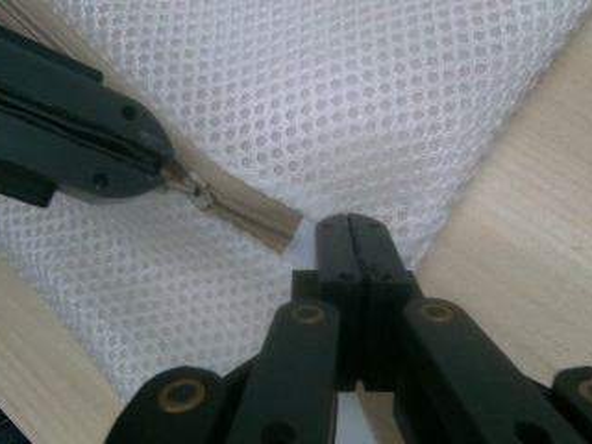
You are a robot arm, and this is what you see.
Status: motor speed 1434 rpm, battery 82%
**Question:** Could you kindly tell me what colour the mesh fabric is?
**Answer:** The mesh fabric is white.

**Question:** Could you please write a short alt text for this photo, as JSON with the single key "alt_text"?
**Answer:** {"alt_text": "Two dark robotic grippers over a zipped mesh item on a wooden surface, one of them at the zip's pull"}

**Question:** How far off is the beige zipper tape located at (246, 217) from whoever took this picture? Measure in inches.
**Answer:** 4.5

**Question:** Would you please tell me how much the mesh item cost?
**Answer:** I'm sorry, but I can't tell the price of the mesh item from a photo.

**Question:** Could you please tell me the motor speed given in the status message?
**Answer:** The motor speed is given as 1434 rpm.

